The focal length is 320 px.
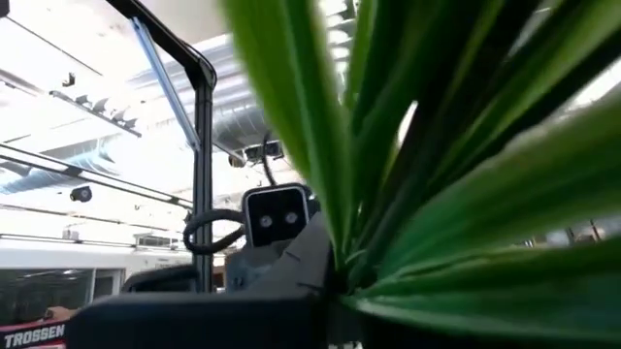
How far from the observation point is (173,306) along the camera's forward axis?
0.03 meters

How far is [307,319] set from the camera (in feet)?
0.11

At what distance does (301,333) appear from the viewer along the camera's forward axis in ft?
0.12

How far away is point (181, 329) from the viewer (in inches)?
1.39

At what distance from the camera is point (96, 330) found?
0.116 feet

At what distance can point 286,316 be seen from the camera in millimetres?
34

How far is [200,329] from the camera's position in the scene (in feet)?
0.12

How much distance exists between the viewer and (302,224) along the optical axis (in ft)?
0.73

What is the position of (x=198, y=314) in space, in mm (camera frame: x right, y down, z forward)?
(-12, 16, 35)

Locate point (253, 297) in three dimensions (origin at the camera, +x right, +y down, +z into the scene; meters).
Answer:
(-0.006, 0.014, 0.035)

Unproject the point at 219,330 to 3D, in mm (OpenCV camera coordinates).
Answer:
(-10, 18, 35)

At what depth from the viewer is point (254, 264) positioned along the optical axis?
6.79 inches
